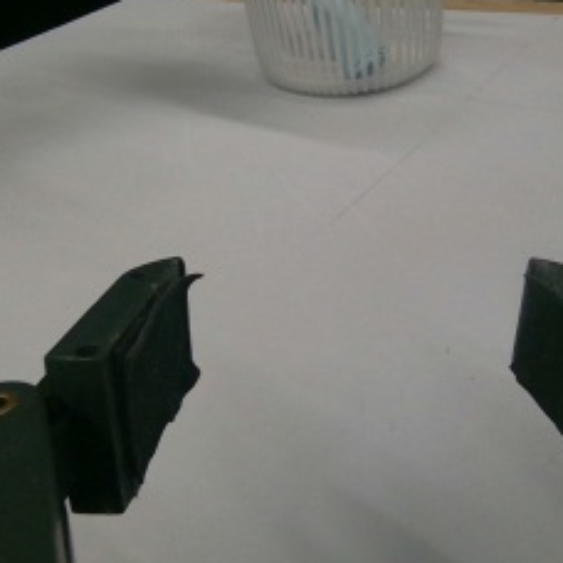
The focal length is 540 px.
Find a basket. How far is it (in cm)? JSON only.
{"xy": [344, 35], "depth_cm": 30.1}
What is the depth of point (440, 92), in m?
0.32
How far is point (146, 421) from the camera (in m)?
0.08
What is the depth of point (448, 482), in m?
0.14
